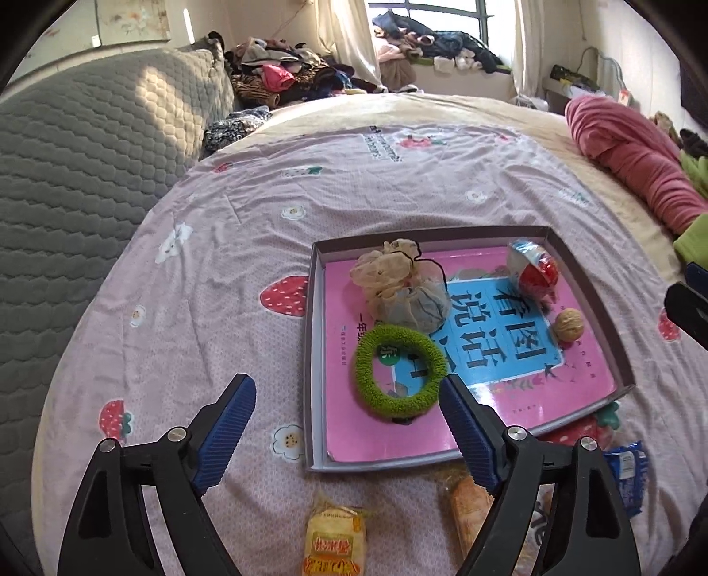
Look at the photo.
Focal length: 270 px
<question>What's the camera depth reading for the surface at x=305, y=372, in meters?</question>
<answer>About 0.206 m from the camera.</answer>
<question>What's the distance to the tray located at x=312, y=354 from the camera position, in meters?</question>
<answer>Maybe 0.223 m.</answer>
<question>farther from camera: the surface at x=137, y=191 than the surface at x=579, y=230? Answer yes or no.</question>
<answer>yes</answer>
<question>What distance is the surface at x=252, y=367 from the camera at, in meters?</question>
<answer>Approximately 0.241 m.</answer>
<question>In this picture, how far from the camera is the surface at x=337, y=342, in meters?</question>
<answer>0.248 m from the camera.</answer>
<question>Tell me the distance between the camera and the surface at x=203, y=122. (Unit: meters)</question>
<answer>About 0.790 m from the camera.</answer>
<question>Find the depth of the surface at x=328, y=393. (Unit: meters)</question>
<answer>It's roughly 0.217 m from the lens.</answer>
